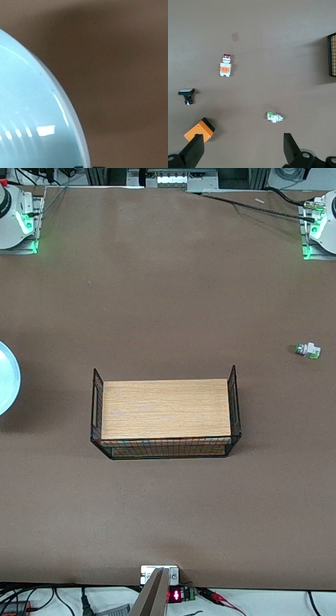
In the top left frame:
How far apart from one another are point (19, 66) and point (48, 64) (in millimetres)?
264

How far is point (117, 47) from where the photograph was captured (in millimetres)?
427

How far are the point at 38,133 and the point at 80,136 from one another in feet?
0.119

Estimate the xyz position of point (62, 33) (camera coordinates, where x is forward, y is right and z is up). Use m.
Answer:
(0.431, -0.030, 0.071)

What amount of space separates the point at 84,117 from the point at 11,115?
0.285 metres

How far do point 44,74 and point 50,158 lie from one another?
54 mm

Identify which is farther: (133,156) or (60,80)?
(133,156)

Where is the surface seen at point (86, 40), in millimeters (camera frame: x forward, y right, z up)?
(429, 4, 62)

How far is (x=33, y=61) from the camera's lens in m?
0.178

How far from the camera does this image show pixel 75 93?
46.3 centimetres

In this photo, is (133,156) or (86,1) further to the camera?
(133,156)

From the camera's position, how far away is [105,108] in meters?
0.467

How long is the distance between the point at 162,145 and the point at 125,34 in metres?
0.189

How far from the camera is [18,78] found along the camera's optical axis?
0.191 m

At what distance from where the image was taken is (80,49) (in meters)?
0.436

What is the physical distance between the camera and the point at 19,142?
0.656ft

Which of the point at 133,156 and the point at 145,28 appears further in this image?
the point at 133,156

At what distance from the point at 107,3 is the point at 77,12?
0.043 m

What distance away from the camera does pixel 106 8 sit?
40.8 cm

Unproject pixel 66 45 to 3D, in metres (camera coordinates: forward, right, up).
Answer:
(0.437, -0.025, 0.055)

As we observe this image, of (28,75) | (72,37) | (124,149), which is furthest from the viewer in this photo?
(124,149)

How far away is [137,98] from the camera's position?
1.483 ft

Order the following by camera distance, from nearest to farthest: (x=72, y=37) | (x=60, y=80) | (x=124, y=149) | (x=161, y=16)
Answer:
(x=161, y=16) → (x=72, y=37) → (x=60, y=80) → (x=124, y=149)
